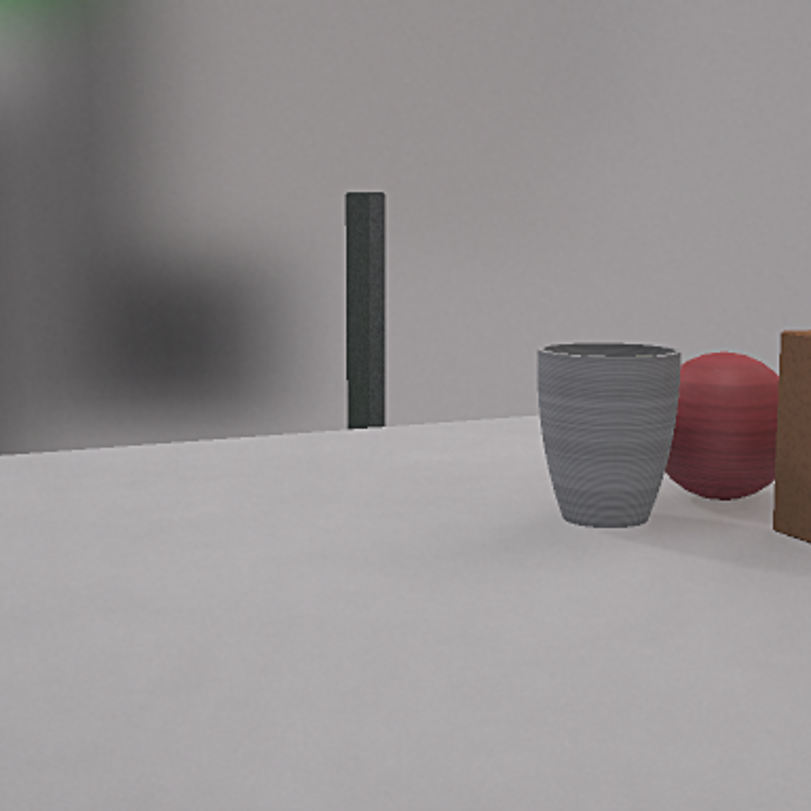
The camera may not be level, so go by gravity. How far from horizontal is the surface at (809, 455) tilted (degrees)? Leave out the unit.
90
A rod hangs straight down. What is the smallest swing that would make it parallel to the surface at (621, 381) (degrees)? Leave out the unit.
2
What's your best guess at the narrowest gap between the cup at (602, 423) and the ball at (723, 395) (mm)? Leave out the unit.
8
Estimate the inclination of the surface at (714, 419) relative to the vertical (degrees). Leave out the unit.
14
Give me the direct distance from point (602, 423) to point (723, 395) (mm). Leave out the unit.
59
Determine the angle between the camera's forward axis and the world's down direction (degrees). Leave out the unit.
82
